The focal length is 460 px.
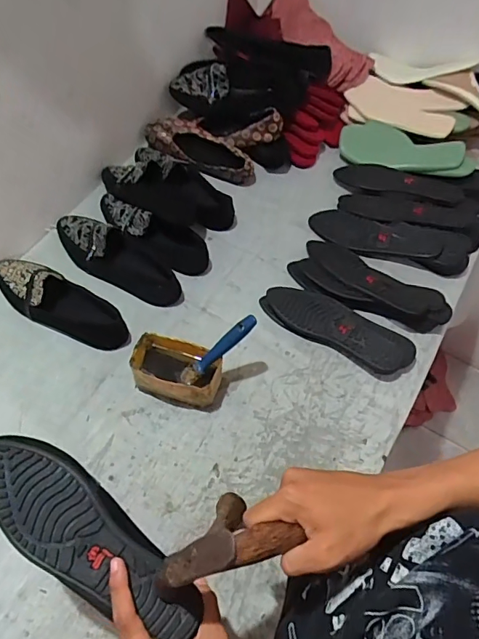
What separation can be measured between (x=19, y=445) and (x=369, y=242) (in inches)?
26.88

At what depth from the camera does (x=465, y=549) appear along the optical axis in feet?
0.94

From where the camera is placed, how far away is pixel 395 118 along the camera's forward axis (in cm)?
104.8

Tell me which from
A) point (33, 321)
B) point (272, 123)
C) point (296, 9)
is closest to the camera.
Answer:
point (33, 321)

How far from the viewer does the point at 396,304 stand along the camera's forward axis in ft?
2.52

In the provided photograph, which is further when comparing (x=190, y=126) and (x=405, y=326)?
(x=190, y=126)

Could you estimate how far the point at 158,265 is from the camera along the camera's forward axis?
0.82 meters

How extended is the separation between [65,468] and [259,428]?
12.78 inches

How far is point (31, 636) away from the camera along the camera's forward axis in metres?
0.51

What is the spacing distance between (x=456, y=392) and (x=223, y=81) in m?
1.26

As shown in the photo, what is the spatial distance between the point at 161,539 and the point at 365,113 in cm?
95.2

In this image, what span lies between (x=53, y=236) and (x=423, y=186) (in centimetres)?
71.5

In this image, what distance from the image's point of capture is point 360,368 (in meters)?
0.74

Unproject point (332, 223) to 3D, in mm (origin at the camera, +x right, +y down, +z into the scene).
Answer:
(176, -178, 902)

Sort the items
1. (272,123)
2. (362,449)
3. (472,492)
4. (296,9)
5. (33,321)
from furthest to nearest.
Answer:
(296,9) > (272,123) > (33,321) > (362,449) > (472,492)

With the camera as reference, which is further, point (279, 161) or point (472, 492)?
point (279, 161)

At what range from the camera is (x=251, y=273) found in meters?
0.84

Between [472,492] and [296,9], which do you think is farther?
[296,9]

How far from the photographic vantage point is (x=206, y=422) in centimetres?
67.5

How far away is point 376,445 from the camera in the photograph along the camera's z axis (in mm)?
664

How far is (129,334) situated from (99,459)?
8.00 inches

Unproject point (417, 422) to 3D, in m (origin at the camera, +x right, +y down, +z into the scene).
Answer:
(0.571, 0.334, 1.475)

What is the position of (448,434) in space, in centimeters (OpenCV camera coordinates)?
(69.6, 38.7, 153.3)
